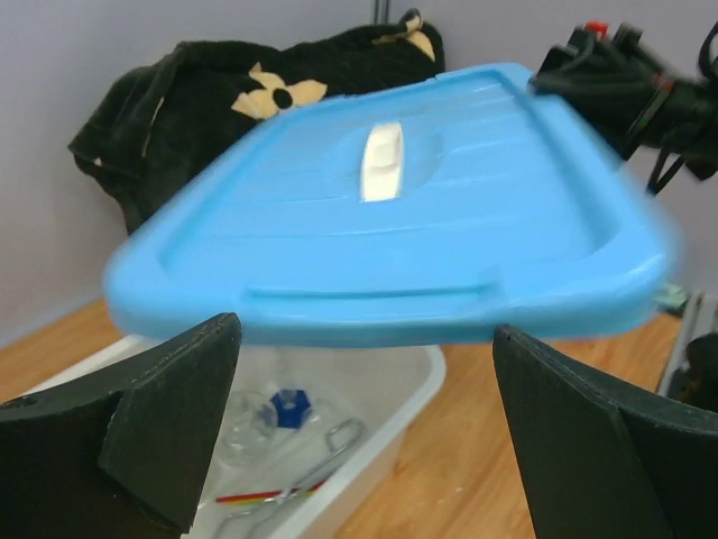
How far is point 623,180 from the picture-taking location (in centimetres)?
19.5

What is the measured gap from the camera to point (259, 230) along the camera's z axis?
21.9cm

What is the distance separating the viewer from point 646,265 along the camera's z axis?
5.87 inches

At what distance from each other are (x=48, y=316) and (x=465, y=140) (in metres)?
0.65

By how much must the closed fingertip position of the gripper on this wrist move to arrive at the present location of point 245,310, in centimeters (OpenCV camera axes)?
(-4.4, -0.5, 1.2)

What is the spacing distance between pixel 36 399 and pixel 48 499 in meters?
0.02

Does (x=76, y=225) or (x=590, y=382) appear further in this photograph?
(x=76, y=225)

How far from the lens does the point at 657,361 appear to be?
644 millimetres

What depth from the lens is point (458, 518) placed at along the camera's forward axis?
46.2 centimetres

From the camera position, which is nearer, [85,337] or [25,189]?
[25,189]

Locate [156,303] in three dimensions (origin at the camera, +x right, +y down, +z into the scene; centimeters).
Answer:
(-8.3, 1.2, 17.3)

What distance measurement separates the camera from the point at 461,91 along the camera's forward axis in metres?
0.35

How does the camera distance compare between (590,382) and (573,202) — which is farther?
(573,202)

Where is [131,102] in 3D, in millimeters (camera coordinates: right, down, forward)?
(-274, -199, 507)

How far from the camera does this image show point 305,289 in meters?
0.16

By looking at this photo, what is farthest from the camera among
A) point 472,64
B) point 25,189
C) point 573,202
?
point 472,64

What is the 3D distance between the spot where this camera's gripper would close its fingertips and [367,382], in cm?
39.2

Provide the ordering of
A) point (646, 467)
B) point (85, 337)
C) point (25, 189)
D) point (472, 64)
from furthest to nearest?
point (472, 64)
point (85, 337)
point (25, 189)
point (646, 467)

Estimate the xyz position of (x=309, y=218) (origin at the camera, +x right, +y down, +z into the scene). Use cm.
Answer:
(-2.9, -2.8, 22.3)

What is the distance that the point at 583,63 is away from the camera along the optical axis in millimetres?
320

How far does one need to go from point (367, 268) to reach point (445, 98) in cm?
22.4

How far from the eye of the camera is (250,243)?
0.21 meters

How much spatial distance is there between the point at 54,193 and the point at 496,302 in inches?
24.83

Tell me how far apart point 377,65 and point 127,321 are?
670 mm

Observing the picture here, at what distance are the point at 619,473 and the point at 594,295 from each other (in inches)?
3.32

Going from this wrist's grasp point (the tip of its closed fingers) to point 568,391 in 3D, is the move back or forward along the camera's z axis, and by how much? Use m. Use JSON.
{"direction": "back", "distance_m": 0.058}

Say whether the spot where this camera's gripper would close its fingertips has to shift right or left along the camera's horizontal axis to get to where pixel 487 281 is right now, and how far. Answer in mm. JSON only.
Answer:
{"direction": "right", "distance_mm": 44}
